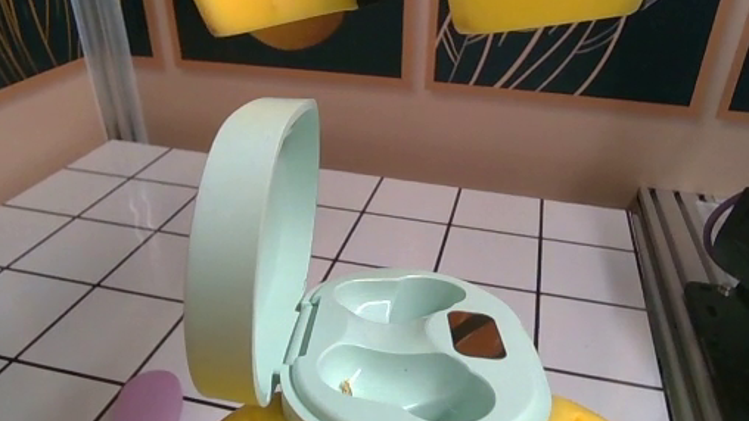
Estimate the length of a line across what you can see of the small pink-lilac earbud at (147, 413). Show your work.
Physical size ≈ 4.3 cm
Edge pixels: (112, 413), (180, 413)
Size in the image = 180 - 112 = 68 px
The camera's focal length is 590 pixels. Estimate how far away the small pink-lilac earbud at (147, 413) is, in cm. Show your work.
Distance = focal length * physical size / size in the image = 590 * 4.3 / 68 = 37.3 cm
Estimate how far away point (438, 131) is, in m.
0.767
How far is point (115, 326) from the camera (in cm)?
49.0
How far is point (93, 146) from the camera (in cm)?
81.6
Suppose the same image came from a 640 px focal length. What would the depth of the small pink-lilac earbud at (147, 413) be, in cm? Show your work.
Distance = focal length * physical size / size in the image = 640 * 4.3 / 68 = 40.5 cm
